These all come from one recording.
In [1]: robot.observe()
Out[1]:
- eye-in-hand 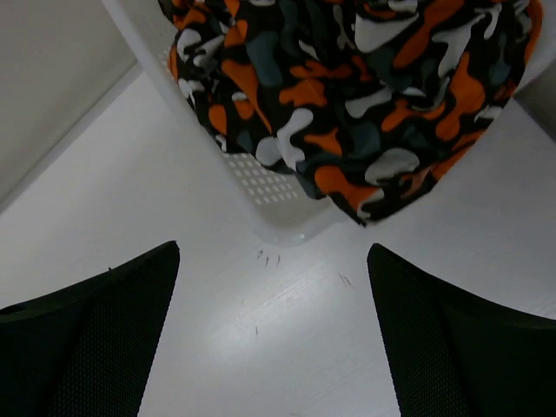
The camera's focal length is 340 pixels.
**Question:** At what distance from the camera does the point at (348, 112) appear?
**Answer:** 23.4 centimetres.

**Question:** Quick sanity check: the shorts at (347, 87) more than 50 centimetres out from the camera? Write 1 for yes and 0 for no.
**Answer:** 0

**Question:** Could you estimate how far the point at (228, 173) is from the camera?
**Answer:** 28.2 centimetres.

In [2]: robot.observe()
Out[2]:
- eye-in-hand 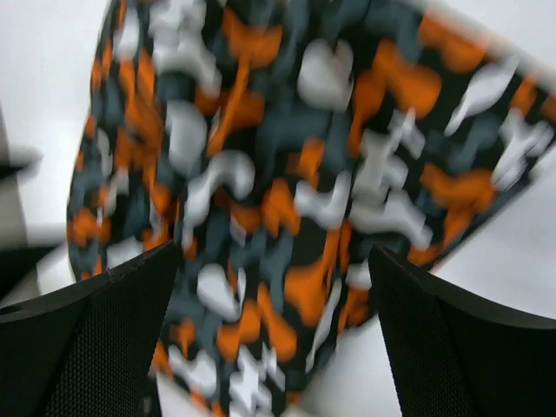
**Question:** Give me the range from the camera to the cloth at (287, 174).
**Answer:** 23.2 centimetres.

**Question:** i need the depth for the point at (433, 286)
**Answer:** 9.4 centimetres.

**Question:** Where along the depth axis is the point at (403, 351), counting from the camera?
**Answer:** 10.4 centimetres.

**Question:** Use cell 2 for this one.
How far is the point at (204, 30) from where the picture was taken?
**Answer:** 23.5 centimetres.

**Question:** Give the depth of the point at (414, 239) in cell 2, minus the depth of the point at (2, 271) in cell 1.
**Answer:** -25.9 centimetres.

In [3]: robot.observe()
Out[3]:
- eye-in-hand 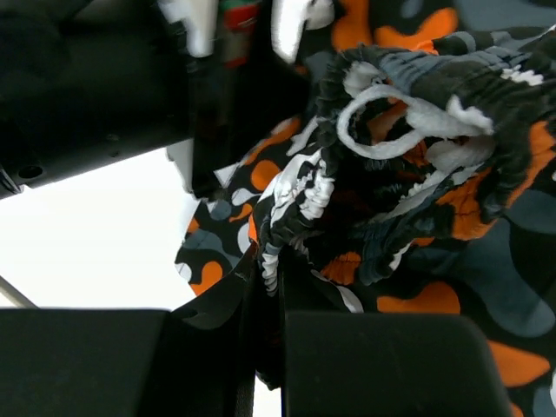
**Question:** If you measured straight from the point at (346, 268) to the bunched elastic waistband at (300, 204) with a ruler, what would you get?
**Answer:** 3.5 centimetres.

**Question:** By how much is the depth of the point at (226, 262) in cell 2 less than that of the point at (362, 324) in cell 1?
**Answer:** 7.4 centimetres.

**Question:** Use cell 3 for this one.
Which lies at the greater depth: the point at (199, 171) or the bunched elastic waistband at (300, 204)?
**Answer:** The point at (199, 171).

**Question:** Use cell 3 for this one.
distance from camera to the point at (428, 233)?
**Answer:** 10.3 centimetres.

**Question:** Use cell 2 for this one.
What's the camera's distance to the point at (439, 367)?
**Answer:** 8.0 centimetres.

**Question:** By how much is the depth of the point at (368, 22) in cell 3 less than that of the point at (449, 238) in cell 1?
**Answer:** 16.2 centimetres.

